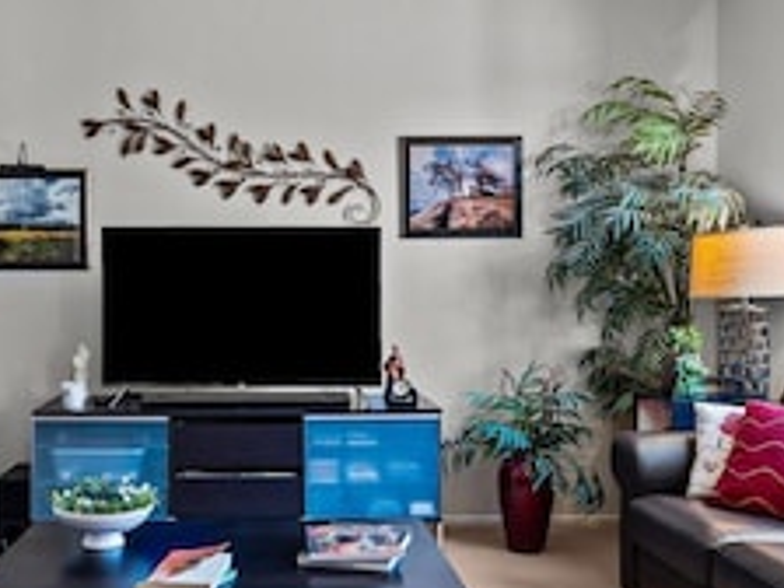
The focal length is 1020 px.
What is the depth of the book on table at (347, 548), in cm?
251.8
